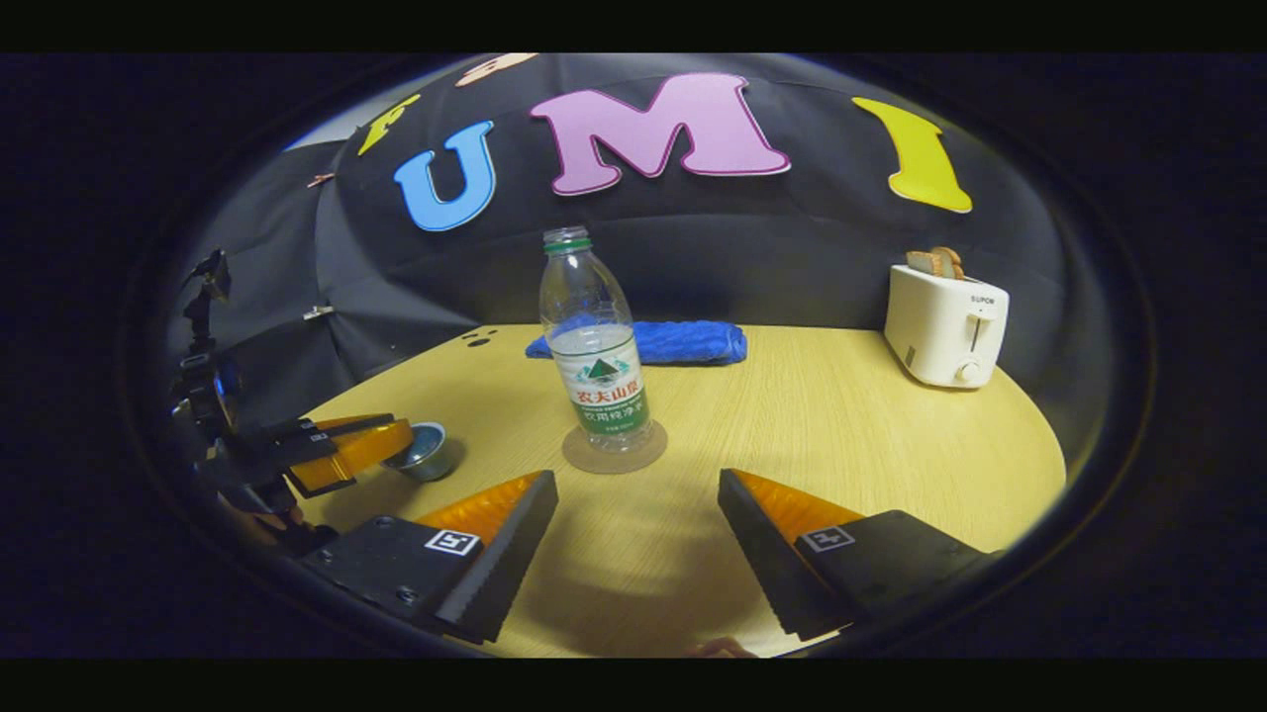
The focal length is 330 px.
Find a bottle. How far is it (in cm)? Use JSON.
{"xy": [587, 319], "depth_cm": 20.0}
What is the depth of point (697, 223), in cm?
45.3
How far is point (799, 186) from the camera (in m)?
0.355
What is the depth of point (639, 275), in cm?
53.8
